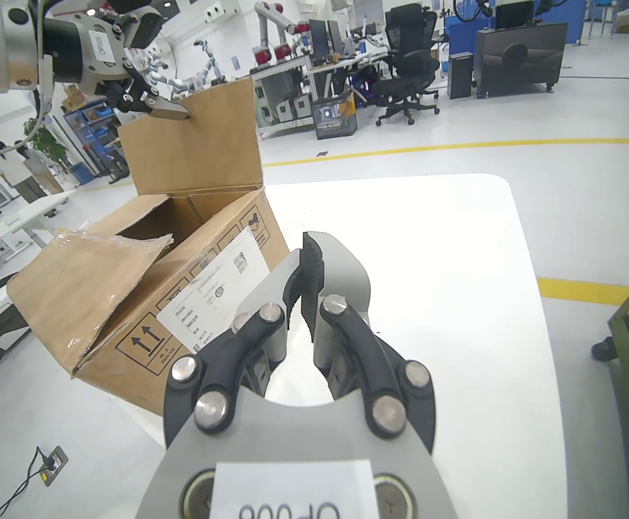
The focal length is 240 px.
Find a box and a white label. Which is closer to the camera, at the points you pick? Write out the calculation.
Box: at (92, 294), depth ≈ 19.8 cm
White label: at (202, 310), depth ≈ 23.1 cm
Comparison: 19.8 < 23.1
Closer to the camera: box
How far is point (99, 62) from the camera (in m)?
0.225
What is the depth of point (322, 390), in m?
0.248
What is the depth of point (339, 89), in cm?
283.7
